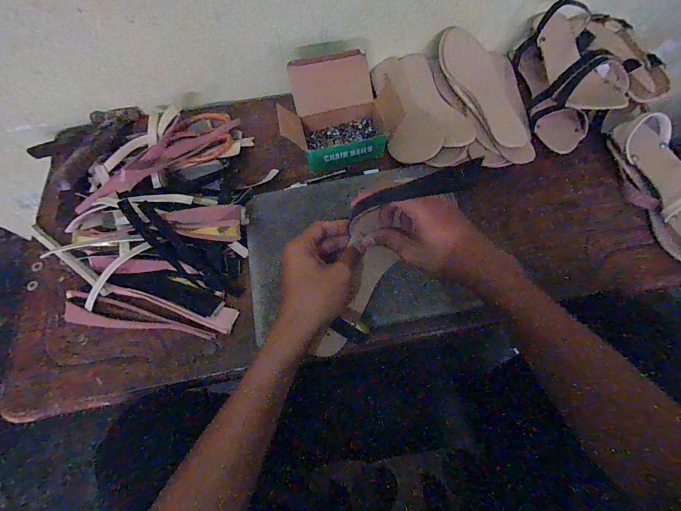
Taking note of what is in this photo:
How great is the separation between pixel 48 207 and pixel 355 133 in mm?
465

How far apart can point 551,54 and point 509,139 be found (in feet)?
0.569

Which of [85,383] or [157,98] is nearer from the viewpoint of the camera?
[85,383]

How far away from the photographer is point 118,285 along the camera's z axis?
39.7 cm

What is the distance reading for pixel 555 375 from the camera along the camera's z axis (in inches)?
12.37

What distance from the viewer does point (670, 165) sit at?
0.437m

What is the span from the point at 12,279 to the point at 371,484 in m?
0.495

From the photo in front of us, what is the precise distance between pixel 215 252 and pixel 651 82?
62.2cm

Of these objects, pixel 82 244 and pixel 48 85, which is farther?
pixel 48 85

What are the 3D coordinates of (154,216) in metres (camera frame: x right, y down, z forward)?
(-0.230, -0.048, 0.394)

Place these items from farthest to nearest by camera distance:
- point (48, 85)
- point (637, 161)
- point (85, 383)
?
1. point (48, 85)
2. point (637, 161)
3. point (85, 383)

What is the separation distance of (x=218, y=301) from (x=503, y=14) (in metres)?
0.621

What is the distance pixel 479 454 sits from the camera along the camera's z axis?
0.326 meters

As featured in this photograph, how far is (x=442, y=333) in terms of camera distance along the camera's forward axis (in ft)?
1.229

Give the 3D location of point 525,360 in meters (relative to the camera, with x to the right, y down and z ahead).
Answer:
(0.193, 0.109, 0.332)

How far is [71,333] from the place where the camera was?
15.73 inches

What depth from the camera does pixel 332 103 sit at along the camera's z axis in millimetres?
489

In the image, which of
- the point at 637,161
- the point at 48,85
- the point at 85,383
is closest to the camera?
the point at 85,383

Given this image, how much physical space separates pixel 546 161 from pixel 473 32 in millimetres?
248

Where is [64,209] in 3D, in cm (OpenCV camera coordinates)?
(-39.2, -6.5, 45.4)

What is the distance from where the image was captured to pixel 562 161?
47.9cm

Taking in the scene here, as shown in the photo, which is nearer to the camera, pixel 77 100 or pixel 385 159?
pixel 385 159

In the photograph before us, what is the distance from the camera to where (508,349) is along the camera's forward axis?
0.343 metres
